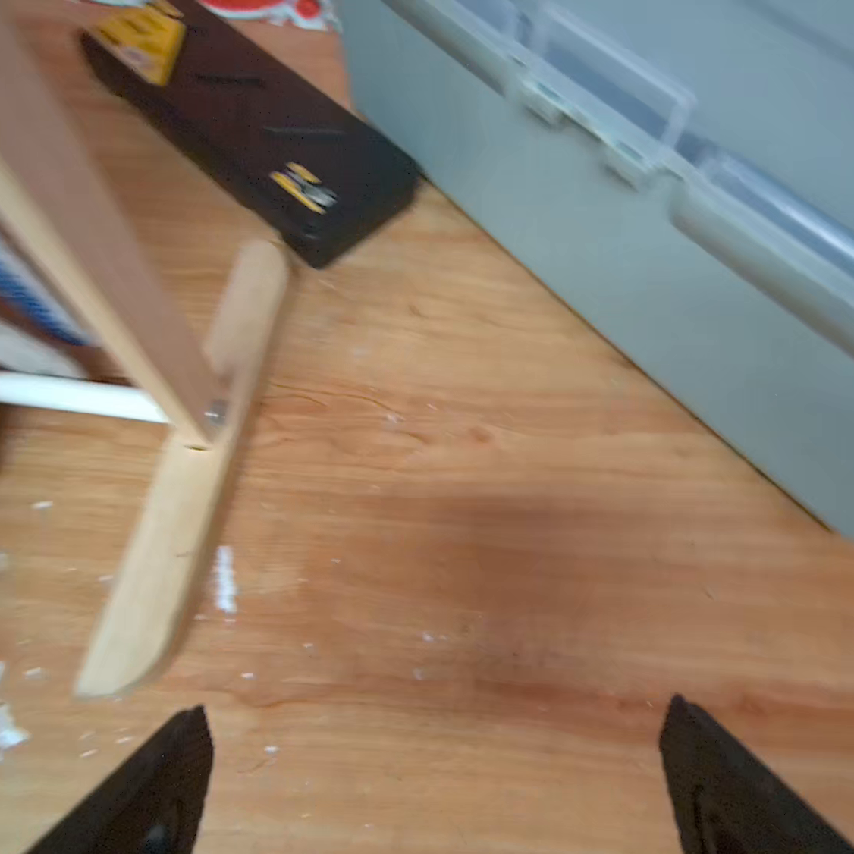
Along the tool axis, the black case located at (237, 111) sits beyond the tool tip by 0.304 m.
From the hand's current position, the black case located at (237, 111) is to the left.
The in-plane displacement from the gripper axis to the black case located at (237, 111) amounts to 0.127 m left and 0.119 m up.
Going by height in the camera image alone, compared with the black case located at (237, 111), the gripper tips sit lower.
